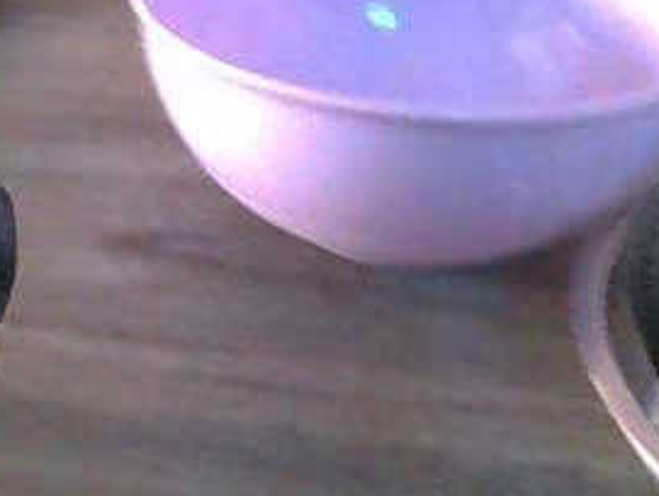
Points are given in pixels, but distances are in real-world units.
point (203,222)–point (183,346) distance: 4.8 centimetres
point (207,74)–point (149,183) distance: 8.2 centimetres
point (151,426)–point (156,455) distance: 0.8 centimetres
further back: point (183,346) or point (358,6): point (358,6)
